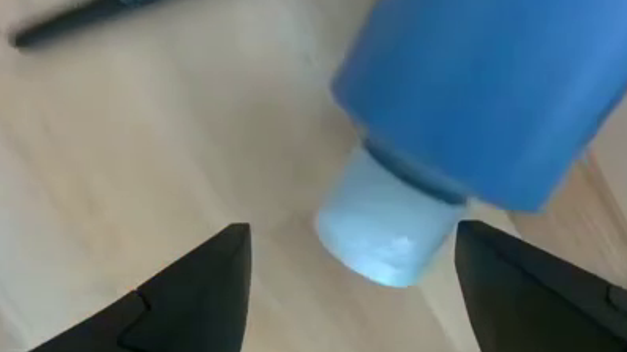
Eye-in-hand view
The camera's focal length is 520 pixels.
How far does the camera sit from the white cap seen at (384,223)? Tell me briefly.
The estimated depth of the white cap seen at (384,223) from the camera is 108 mm.
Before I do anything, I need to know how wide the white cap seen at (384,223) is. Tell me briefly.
Edge to edge, the white cap seen at (384,223) spans 26 mm.
